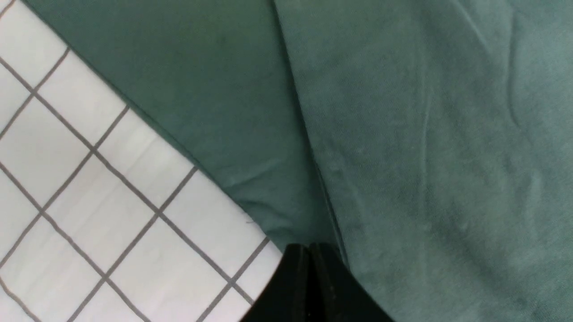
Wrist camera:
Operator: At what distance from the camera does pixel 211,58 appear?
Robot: 19.4 centimetres
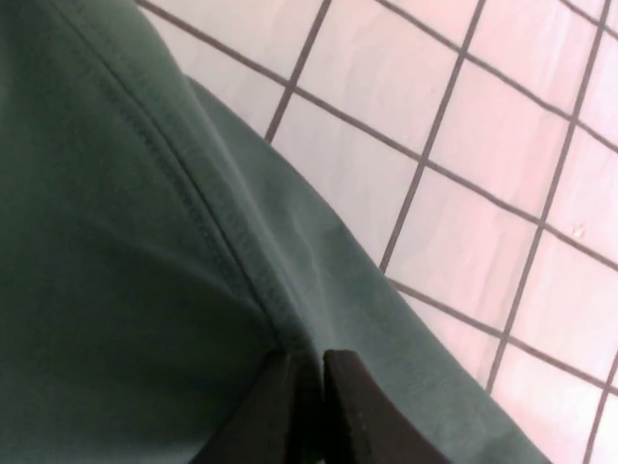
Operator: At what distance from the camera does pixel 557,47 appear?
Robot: 26.8 centimetres
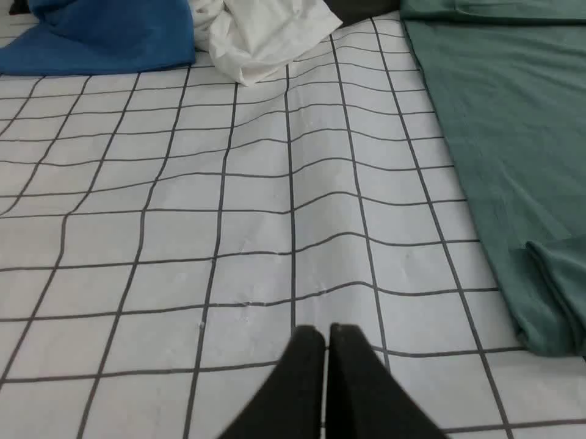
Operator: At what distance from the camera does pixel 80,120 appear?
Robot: 48.0 centimetres
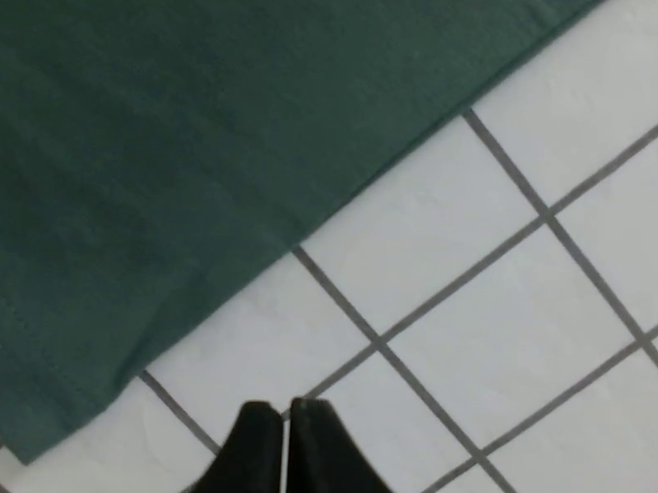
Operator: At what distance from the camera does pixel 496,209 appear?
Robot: 17.3 centimetres
